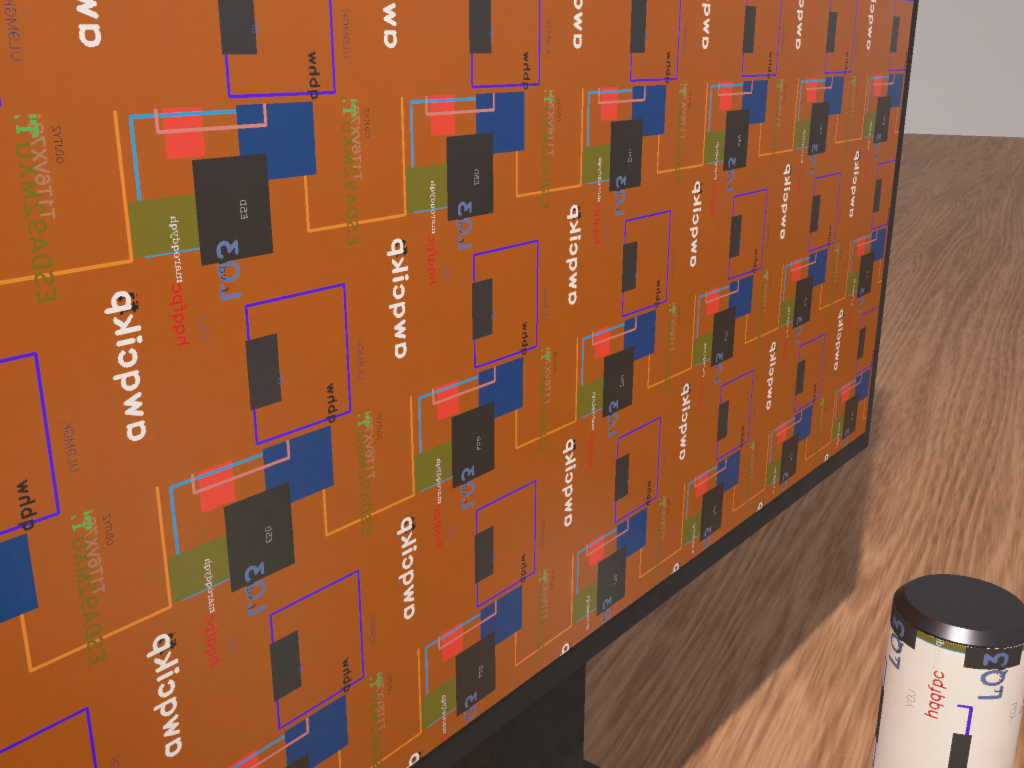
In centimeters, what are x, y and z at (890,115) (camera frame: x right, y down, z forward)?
(17.9, -12.7, 49.1)

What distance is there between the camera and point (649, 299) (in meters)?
0.35

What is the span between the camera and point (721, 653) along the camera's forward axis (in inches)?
24.33

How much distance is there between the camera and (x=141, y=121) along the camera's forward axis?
0.628 ft

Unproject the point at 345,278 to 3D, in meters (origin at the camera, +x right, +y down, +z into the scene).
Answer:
(-0.038, -0.024, 0.239)

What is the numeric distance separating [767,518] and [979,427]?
61.6 centimetres

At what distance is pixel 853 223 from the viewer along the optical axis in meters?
0.48

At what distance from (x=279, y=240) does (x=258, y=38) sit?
4.1 centimetres

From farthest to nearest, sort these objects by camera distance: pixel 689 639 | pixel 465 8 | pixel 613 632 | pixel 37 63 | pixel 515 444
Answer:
pixel 689 639
pixel 613 632
pixel 515 444
pixel 465 8
pixel 37 63

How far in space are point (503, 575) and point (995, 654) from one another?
20.4 centimetres

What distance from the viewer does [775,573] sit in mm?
713

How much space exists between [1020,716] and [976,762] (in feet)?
0.09

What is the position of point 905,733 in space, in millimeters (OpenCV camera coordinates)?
(157, 140, 414)

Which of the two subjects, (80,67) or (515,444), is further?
(515,444)

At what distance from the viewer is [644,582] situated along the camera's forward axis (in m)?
0.39

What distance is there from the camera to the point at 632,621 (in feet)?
1.26

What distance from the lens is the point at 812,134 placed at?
1.397ft

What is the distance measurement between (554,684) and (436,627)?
76 millimetres

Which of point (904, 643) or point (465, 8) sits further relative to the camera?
point (904, 643)

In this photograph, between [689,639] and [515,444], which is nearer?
[515,444]

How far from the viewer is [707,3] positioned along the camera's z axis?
341 mm

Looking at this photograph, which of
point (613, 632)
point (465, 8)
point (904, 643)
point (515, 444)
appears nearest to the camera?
point (465, 8)

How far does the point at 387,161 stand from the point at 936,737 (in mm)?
317
